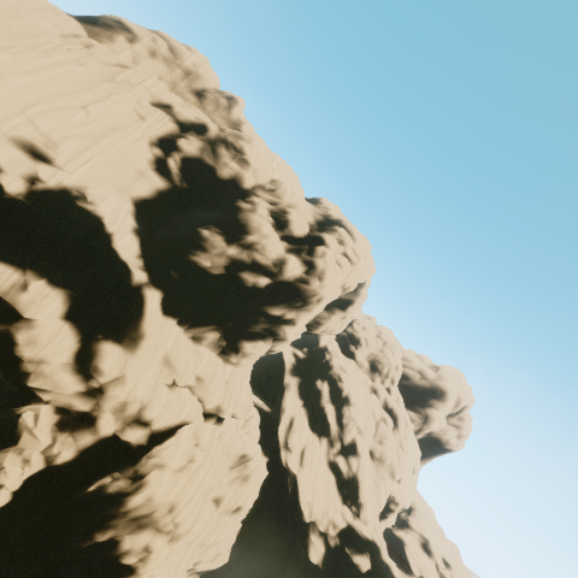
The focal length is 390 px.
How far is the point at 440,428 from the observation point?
250 feet

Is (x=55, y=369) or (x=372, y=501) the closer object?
(x=55, y=369)

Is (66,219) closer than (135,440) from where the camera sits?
No

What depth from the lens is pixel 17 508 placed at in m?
20.9

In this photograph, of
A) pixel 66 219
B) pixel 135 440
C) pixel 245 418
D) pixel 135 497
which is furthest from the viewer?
pixel 245 418

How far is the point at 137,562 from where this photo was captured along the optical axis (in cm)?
2446

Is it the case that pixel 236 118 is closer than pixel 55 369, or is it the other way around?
pixel 55 369

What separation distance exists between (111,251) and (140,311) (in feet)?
14.0

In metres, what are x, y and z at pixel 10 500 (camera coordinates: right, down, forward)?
(-14.08, 10.78, 20.44)

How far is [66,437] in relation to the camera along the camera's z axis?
859 inches

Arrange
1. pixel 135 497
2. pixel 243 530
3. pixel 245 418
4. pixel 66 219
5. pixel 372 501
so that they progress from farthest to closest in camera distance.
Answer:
pixel 372 501, pixel 243 530, pixel 245 418, pixel 66 219, pixel 135 497

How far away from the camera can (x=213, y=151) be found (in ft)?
113

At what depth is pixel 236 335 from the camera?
30.1 m

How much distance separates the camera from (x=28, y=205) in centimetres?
2482

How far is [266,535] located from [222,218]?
1209 inches

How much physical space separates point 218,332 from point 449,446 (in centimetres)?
6642

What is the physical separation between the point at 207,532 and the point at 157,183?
93.1 feet

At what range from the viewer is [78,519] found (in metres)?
22.3

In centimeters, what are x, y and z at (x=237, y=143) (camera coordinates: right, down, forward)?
(-447, -1304, 3537)

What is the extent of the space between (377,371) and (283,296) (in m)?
34.3

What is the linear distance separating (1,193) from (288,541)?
38.5m

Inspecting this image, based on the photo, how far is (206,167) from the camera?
1327 inches

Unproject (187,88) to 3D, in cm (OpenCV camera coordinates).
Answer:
(-964, -1926, 3821)
